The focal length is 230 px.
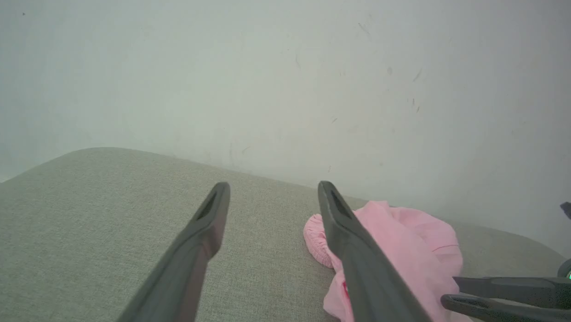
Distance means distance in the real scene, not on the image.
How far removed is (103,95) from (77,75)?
0.247 feet

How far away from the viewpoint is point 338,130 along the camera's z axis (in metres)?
0.561

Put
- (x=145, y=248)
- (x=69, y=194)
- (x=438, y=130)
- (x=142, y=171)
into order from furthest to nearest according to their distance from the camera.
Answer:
(x=438, y=130), (x=142, y=171), (x=69, y=194), (x=145, y=248)

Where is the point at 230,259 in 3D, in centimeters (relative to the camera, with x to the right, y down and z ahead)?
(-6.2, 11.1, 24.6)

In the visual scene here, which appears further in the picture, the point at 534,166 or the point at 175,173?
the point at 534,166

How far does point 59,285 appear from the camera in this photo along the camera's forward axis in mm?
181

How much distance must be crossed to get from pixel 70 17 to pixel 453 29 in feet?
2.771

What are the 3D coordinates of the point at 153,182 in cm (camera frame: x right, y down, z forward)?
(-21.2, 3.5, 35.7)

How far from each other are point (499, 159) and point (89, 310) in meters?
0.824

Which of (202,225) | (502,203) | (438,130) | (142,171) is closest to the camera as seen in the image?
(202,225)

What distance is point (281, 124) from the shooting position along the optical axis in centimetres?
56.4

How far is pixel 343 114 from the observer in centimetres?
54.4

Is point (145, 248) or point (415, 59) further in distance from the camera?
point (415, 59)

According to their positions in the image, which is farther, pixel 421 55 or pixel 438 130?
pixel 438 130

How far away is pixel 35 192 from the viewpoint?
0.283 meters

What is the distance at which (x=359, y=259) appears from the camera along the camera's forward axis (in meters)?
0.068

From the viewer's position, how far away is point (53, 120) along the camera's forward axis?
0.599m

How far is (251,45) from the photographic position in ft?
1.635

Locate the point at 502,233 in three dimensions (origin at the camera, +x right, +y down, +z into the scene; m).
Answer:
(0.485, 0.162, 0.476)

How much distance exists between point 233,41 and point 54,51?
0.456m

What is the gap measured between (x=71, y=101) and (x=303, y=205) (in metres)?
0.670

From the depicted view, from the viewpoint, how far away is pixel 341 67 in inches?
19.84

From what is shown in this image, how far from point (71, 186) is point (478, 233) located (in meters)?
0.723
